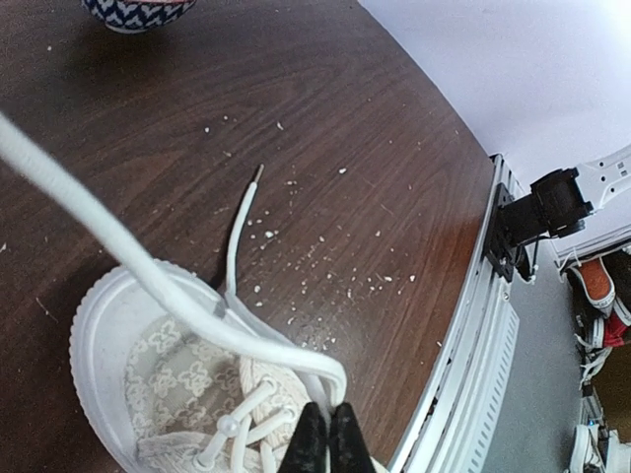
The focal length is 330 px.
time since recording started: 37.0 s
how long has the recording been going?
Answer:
it's been going for 37.0 seconds.
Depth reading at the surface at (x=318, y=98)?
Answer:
Approx. 12.3 inches.
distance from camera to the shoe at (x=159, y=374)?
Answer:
Approx. 4.7 inches.
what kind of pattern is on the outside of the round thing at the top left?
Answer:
a dark blue and white repeating pattern
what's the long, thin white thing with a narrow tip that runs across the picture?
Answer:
it's a shoelace.
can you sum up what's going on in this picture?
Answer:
a gripper is at a white lace on a pale shoe that sits on a dark wooden table scattered with crumbs, with more shoes off to the right.
